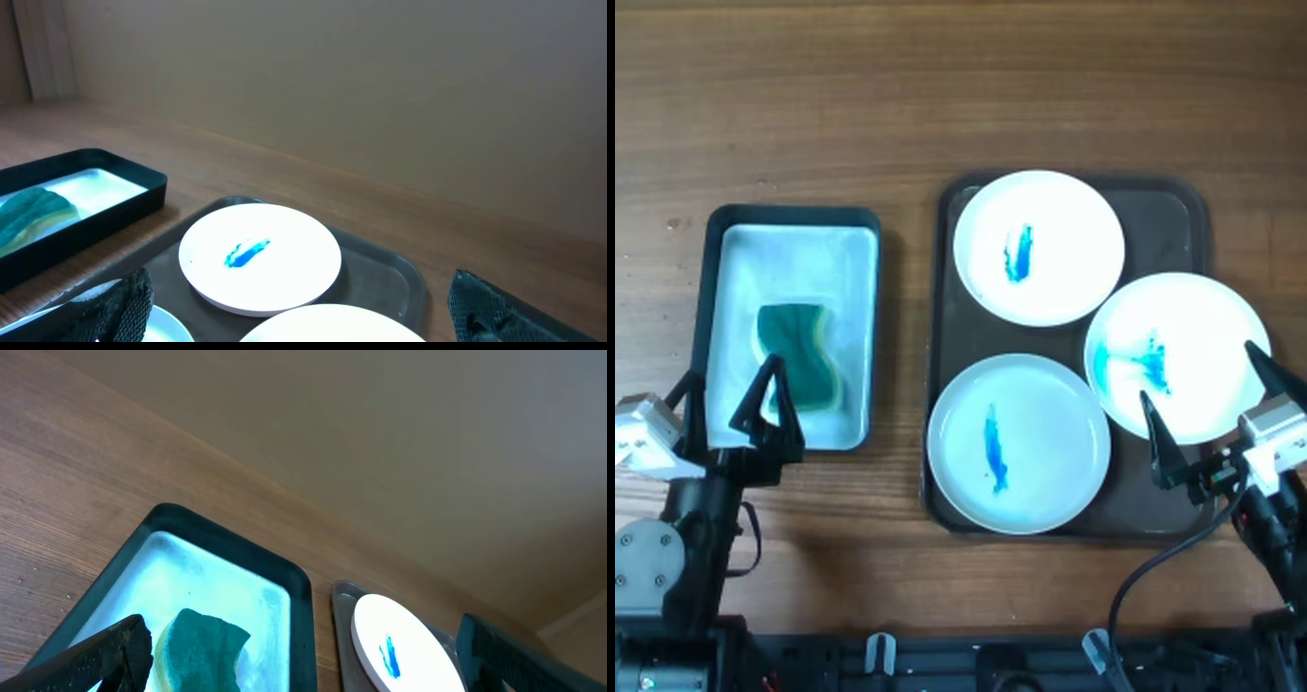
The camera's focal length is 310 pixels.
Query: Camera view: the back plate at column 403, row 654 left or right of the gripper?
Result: right
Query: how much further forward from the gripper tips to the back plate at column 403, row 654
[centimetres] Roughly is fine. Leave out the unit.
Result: 23
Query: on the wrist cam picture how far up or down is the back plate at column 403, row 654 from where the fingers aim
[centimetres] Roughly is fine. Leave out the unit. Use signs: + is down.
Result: +28
